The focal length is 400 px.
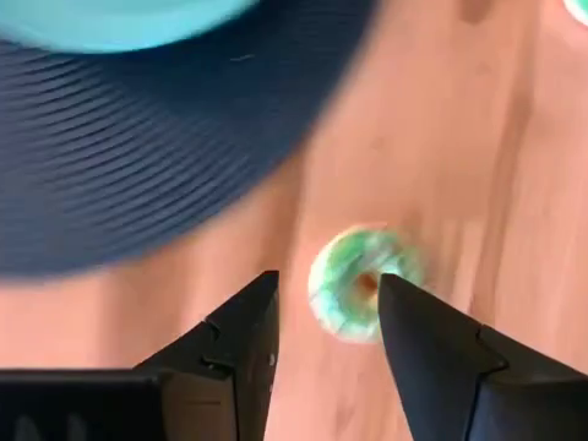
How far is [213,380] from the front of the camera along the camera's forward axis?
1.82 inches

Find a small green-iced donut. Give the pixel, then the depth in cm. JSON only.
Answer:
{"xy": [363, 282], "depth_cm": 19.2}

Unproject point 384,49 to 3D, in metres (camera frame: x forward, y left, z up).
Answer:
(0.194, -0.044, 0.084)

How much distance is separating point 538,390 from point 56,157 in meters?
0.212

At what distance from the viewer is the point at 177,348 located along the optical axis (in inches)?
2.49

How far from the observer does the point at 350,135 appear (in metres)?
0.194

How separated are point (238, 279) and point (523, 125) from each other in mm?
159

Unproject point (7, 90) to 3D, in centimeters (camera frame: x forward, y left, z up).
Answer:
(19.4, 13.9, 6.3)

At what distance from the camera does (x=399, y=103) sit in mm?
193

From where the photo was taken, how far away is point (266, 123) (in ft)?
0.631

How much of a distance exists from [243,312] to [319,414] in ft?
0.462

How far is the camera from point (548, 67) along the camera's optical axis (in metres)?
0.192

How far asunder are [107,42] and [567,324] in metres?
0.252

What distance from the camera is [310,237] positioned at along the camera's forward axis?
0.635ft

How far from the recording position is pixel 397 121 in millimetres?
193
